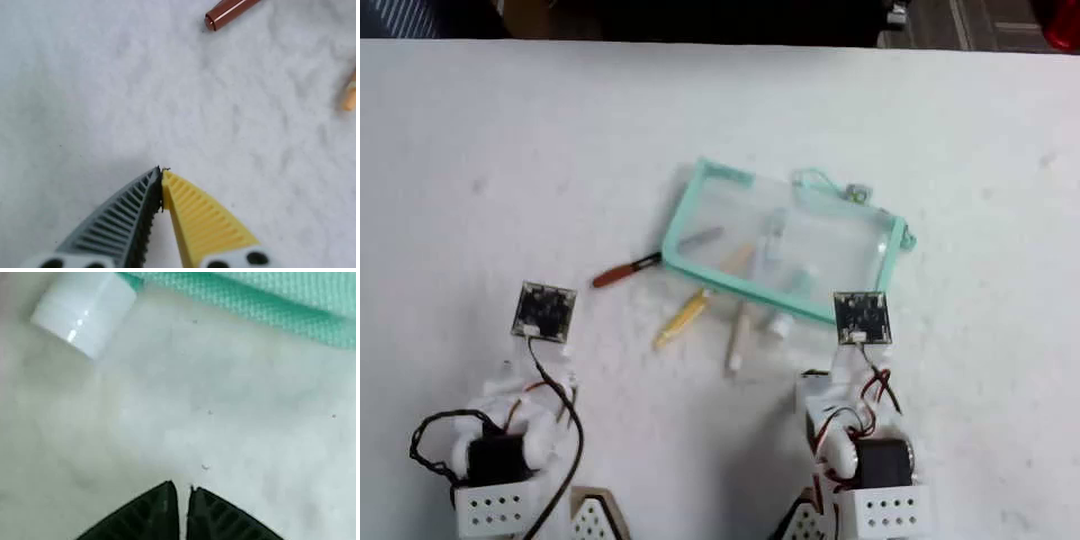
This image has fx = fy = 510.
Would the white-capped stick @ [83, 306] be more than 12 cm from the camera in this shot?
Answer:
yes
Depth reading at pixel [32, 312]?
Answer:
Depth: 16.2 cm.
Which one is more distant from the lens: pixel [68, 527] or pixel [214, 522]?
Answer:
Pixel [68, 527] is the more distant one.
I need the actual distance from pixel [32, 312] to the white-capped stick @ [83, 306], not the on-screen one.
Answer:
My estimate is 2.2 cm.
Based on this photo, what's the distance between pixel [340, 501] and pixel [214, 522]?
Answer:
Best guess: 4.4 cm.
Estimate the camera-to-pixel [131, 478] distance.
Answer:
14.8 cm or so.
